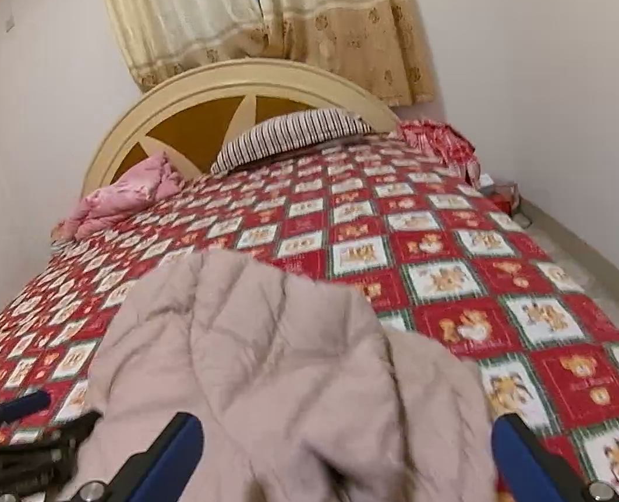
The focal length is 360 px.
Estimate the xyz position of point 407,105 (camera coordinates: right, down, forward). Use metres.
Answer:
(0.458, -0.737, 1.623)

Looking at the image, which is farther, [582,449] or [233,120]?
[233,120]

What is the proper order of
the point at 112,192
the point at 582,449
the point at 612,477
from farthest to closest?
1. the point at 112,192
2. the point at 582,449
3. the point at 612,477

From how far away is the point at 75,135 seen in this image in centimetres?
170.0

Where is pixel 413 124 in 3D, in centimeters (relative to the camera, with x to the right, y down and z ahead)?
(47.1, -62.0, 158.2)

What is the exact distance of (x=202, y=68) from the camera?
156.0cm

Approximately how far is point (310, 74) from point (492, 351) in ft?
5.29

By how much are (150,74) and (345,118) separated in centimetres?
108.5

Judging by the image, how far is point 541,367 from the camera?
251mm

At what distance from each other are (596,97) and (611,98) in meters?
0.09

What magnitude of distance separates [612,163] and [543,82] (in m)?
0.54

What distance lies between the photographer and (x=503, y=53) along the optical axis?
1.47 m

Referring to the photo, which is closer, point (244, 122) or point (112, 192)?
point (112, 192)

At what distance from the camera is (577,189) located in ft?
3.99

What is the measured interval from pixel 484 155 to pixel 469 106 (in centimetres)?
29.0

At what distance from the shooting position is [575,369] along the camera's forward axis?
0.775ft

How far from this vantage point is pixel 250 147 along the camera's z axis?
140.2cm

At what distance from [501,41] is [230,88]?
1.39 metres

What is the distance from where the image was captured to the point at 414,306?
1.228 feet

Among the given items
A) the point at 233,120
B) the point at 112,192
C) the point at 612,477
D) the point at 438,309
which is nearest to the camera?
the point at 612,477

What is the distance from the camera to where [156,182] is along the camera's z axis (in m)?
1.48

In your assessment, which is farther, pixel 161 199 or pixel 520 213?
pixel 520 213

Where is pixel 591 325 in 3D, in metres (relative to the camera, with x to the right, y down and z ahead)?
(0.294, 0.065, 0.282)
